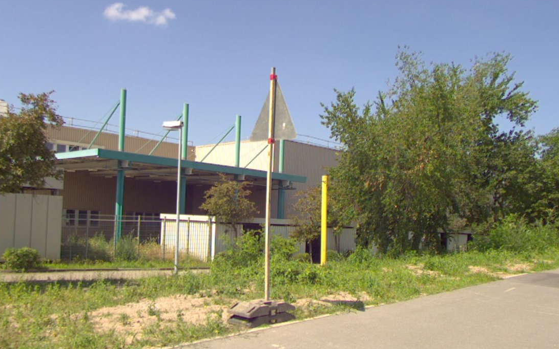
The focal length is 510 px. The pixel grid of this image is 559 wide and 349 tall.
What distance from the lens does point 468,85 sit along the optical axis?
1803cm

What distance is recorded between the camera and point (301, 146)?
145ft

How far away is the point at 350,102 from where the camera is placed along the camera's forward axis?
16114mm

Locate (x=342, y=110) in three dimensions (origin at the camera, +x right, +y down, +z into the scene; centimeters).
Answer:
(200, -198, 1707)

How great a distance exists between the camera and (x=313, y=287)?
8.09 meters

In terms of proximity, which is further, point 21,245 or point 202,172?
point 202,172

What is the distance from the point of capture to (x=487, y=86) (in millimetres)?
19455

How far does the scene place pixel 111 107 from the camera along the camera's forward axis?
29436mm

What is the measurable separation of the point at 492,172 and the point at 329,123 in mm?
6541

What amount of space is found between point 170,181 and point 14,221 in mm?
28947

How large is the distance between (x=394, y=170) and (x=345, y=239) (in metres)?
16.5

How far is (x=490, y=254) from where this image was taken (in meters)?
14.2

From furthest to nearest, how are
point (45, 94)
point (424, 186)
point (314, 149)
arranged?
point (314, 149) → point (424, 186) → point (45, 94)

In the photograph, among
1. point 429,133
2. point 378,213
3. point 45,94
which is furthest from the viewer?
point 378,213

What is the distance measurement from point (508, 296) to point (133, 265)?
15.1m

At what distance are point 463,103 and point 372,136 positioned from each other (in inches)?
201

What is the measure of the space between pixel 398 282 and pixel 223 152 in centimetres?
3762

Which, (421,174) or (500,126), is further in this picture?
(500,126)

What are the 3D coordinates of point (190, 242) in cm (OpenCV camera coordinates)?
(-457, 339, 2571)

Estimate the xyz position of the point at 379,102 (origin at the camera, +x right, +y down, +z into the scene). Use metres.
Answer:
(3.99, -2.80, 21.61)

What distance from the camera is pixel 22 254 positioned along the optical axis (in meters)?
16.9

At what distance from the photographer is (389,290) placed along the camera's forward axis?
27.3 ft

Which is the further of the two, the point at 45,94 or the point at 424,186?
the point at 424,186
